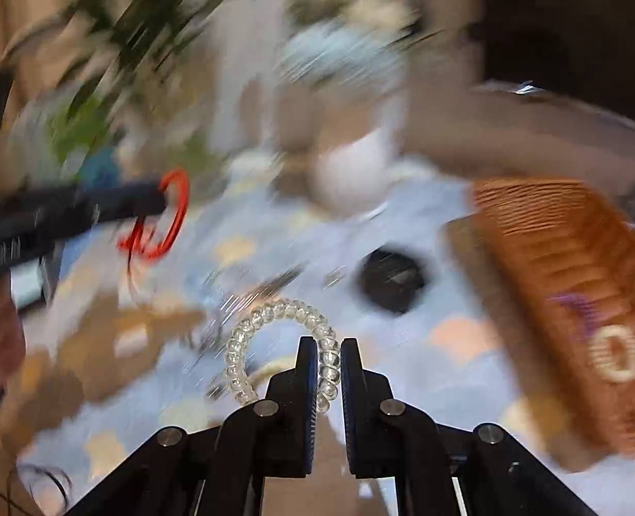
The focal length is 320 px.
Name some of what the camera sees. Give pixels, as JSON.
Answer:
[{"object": "clear beaded bracelet", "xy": [271, 314]}]

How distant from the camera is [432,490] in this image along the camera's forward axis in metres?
0.049

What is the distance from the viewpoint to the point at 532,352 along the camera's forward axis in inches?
8.19

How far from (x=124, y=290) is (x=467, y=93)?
1.731 ft

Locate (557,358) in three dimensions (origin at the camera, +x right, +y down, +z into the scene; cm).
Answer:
(16.9, 7.0, 16.6)

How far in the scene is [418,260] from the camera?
27.3cm

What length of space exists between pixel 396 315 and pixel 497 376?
0.102 m

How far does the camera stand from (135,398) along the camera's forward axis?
0.233 m

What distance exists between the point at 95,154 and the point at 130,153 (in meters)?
0.141

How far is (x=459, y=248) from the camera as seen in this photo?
1.024ft

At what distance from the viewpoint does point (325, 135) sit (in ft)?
1.054

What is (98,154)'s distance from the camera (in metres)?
0.583

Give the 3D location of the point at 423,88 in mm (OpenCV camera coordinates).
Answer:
(147, -240, 380)

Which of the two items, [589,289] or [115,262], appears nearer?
[589,289]

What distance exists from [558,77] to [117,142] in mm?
725

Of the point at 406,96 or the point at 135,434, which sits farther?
the point at 406,96

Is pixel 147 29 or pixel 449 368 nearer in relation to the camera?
pixel 449 368

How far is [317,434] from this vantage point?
0.197 m
